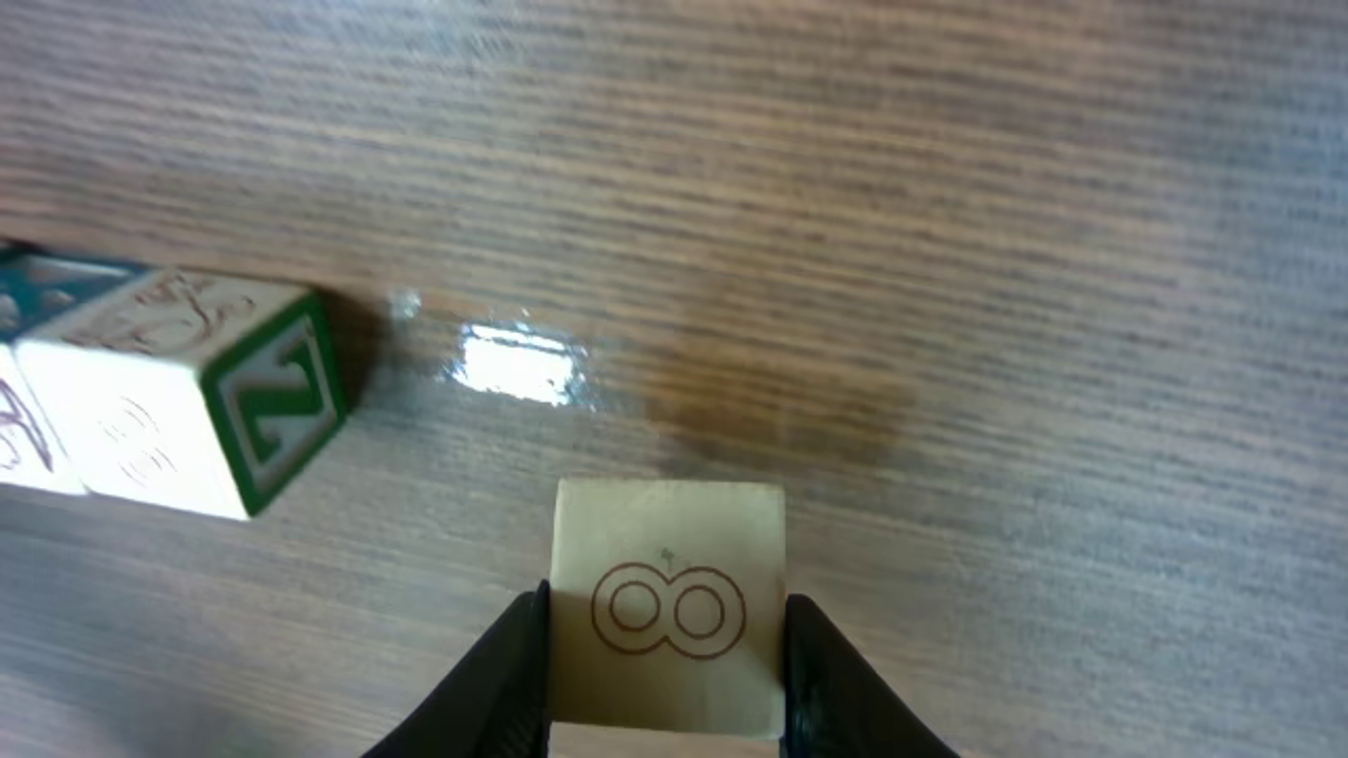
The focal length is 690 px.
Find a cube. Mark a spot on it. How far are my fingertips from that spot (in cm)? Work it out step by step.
Where the fingertips would meet: at (666, 627), depth ≈ 9.5 cm
Cube: at (180, 375), depth ≈ 9.5 cm
Ahead = object depth − fingertip depth = 9.5 − 9.5 = 0.0 cm
Right of the fingertips ≈ -6.8 cm
Down from the fingertips ≈ -3.5 cm
Straight-line distance = √(ahead² + right² + down²) = √(0.0² + (-6.8)² + (-3.5)²) = 7.6 cm
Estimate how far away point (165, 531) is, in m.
0.17
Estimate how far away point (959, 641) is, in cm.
13.8
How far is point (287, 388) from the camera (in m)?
0.11
